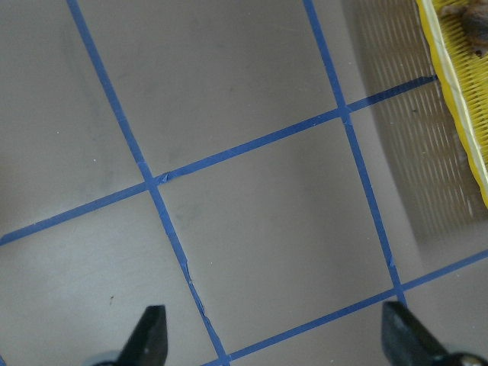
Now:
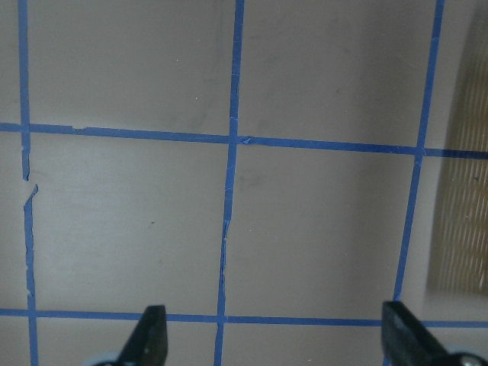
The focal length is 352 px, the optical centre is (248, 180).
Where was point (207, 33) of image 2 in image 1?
[74, 92]
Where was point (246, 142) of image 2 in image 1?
[165, 180]
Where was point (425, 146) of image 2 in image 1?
[347, 102]
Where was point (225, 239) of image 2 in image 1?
[190, 282]
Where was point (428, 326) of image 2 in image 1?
[436, 277]
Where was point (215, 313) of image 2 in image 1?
[216, 357]
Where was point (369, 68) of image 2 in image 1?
[252, 52]
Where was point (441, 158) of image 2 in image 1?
[369, 107]
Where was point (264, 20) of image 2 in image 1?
[124, 53]
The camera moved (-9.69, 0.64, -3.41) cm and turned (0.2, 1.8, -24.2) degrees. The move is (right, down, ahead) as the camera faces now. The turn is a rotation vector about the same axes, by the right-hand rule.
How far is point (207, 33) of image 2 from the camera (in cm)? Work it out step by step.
Same point in image 1: (74, 92)
Lens distortion: small
Without the rotation = (74, 92) rotated by (-0.2, -1.8, 24.2) degrees = (113, 25)
Disparity in x = 113 - 207 = -94 px
Pixels from centre = 113 - 248 = -135 px
Depth = (focal length · move right - pixels from centre · move ahead) / disparity = (352 · (-9.69) - (-135) · (-3.41)) / (-94) = (-3410.88 - 460.35) / (-94) = -3871.23 / (-94) = 41.2 cm
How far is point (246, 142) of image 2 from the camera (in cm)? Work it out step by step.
Same point in image 1: (165, 180)
Lens distortion: small
Without the rotation = (165, 180) rotated by (-0.2, -1.8, 24.2) degrees = (161, 145)
Disparity in x = 161 - 246 = -85 px
Pixels from centre = 161 - 248 = -87 px
Depth = (focal length · move right - pixels from centre · move ahead) / disparity = (352 · (-9.69) - (-87) · (-3.41)) / (-85) = (-3410.88 - 296.67) / (-85) = -3707.55 / (-85) = 43.6 cm
